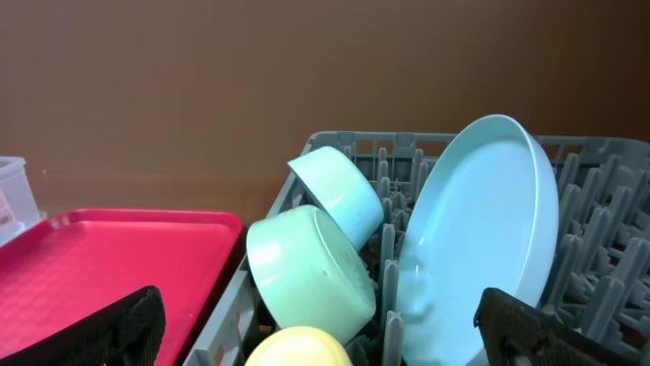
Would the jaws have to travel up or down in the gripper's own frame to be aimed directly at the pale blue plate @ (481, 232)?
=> down
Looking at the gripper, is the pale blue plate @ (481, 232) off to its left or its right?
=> right
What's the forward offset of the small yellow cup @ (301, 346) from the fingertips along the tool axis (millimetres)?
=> 27
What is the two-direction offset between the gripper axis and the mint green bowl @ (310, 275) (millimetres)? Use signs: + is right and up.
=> (-8, -74)
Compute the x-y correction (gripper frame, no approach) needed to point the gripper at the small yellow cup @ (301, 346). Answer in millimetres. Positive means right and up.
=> (-9, -51)
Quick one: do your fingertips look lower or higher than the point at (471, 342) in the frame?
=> higher
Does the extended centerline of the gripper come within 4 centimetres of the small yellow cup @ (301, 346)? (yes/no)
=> no
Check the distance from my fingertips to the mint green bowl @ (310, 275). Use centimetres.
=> 12.5
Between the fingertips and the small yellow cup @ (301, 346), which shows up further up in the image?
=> the fingertips
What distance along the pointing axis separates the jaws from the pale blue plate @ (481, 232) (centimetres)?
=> 14.5
